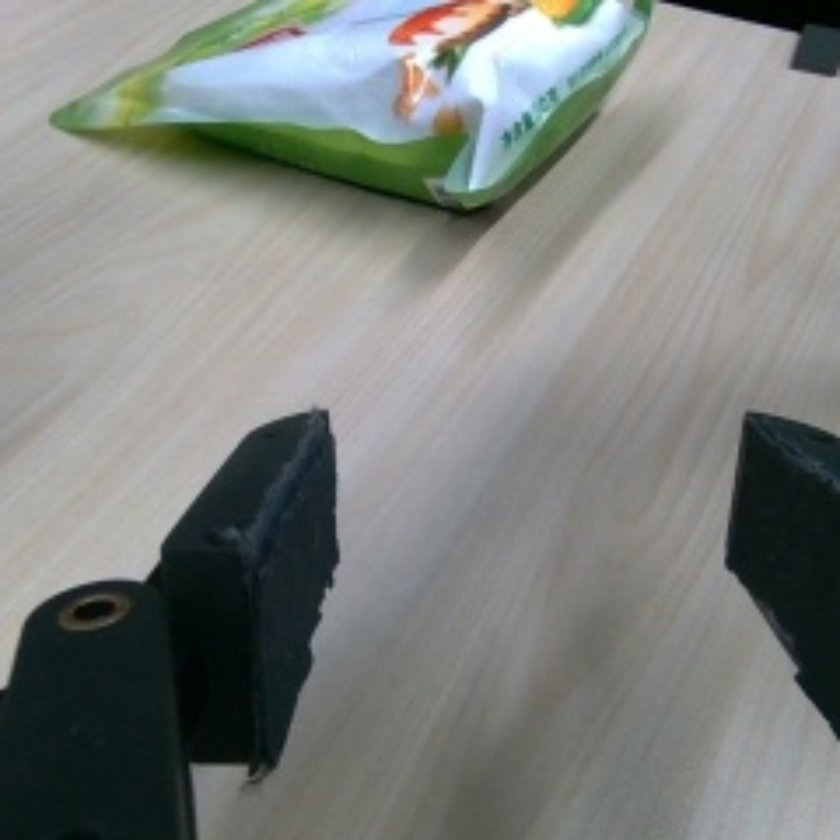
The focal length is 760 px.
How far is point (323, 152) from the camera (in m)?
0.263
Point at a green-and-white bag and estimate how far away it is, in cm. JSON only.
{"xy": [393, 68], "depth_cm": 24.0}
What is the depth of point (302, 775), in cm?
15.3
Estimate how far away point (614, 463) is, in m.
0.202
